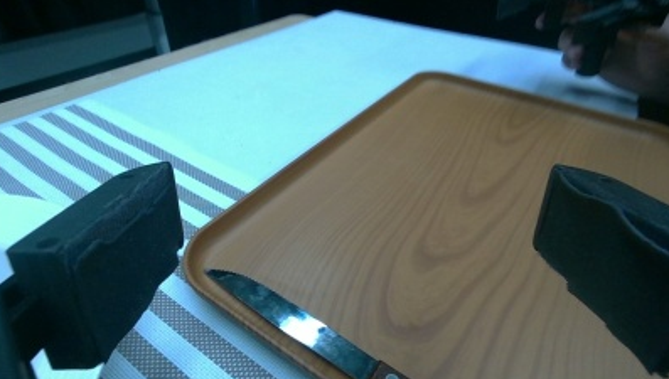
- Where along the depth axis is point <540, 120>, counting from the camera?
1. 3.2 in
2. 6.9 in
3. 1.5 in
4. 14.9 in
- 4. 14.9 in
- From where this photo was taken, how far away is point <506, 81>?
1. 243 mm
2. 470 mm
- 2. 470 mm
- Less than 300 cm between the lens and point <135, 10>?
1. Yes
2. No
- 1. Yes
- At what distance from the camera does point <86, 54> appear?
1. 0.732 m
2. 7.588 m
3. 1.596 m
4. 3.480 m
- 3. 1.596 m
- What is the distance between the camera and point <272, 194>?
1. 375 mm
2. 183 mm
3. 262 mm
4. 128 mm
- 3. 262 mm
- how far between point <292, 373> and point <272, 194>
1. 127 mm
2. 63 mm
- 1. 127 mm
